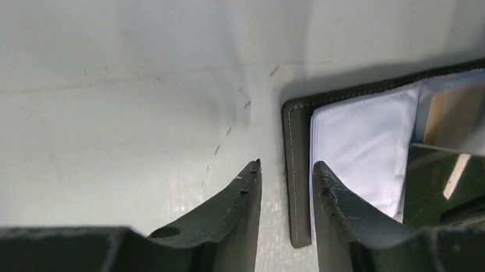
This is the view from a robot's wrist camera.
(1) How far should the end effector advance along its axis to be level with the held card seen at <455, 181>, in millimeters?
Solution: 18mm.
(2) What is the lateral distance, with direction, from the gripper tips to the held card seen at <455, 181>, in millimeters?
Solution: 97mm right.
